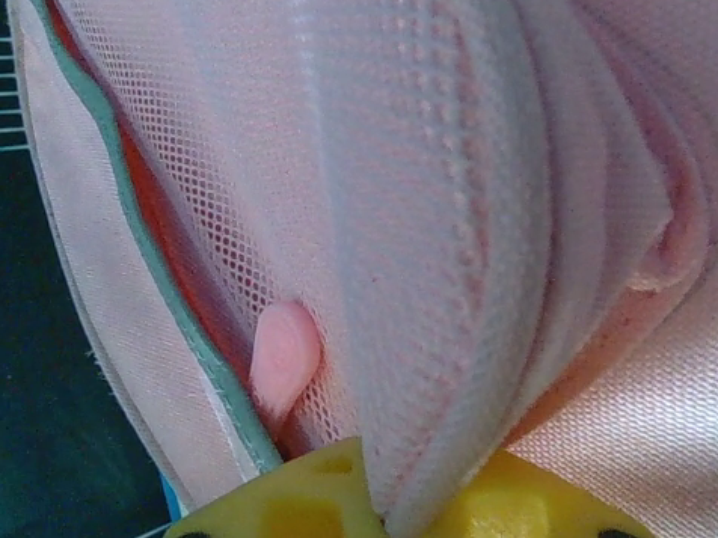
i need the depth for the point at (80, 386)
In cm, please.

63.5 centimeters.

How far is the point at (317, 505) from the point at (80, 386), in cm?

63.7 centimeters.

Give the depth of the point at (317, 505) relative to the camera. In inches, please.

2.8 inches.

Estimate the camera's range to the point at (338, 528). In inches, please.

2.7 inches.

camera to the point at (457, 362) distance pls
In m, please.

0.065 meters.

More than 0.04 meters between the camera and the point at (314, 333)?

Yes.

